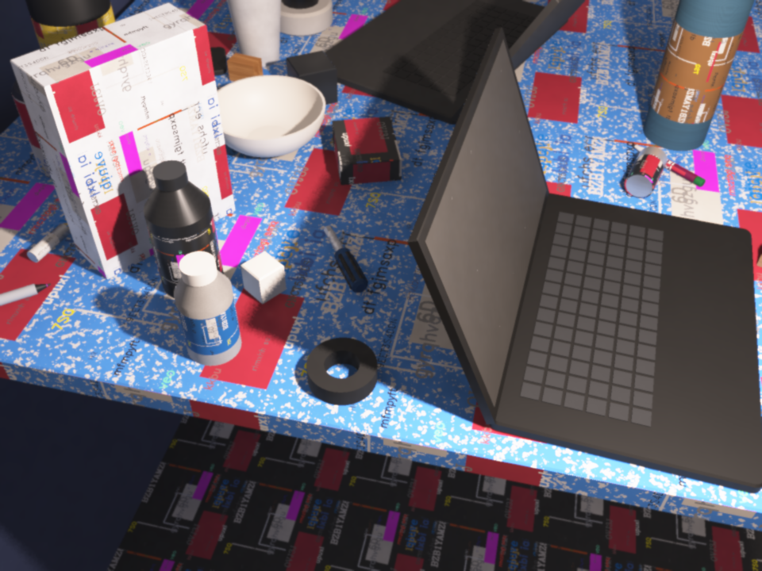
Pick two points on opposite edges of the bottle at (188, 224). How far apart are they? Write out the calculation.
Actual size ≈ 6.1 cm
Endpoints: (149, 234), (213, 218)
Apparent size = √((213 − 149)² + (234 − 218)²) = 66 px
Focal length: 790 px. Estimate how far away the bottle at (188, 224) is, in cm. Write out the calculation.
Distance = focal length × actual size / apparent size = 790 × 6.1 / 66 = 73.0 cm
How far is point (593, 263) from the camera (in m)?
0.812
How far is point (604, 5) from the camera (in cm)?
125.4
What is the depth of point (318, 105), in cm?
97.4
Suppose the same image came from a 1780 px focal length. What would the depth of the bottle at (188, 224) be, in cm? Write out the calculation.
Distance = focal length × actual size / apparent size = 1780 × 6.1 / 66 = 164.5 cm
